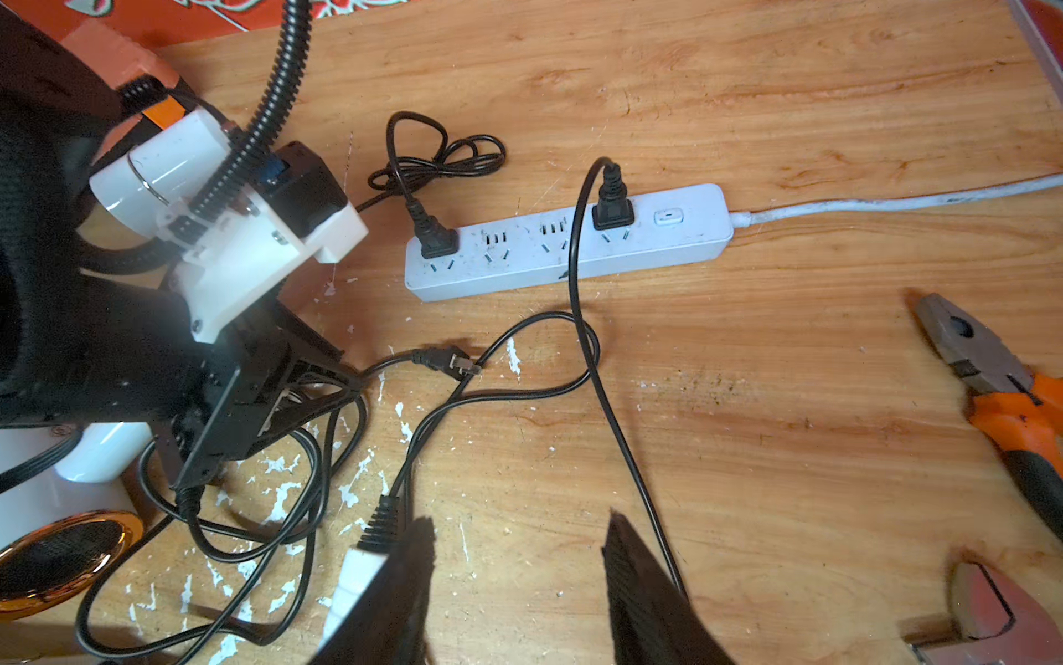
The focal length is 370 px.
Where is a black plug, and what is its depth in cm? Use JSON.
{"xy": [614, 211], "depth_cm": 24.9}
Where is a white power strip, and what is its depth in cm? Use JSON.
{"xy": [515, 252], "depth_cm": 27.0}
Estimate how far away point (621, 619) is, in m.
0.083
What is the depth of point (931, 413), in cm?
21.0
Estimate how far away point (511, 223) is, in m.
0.279
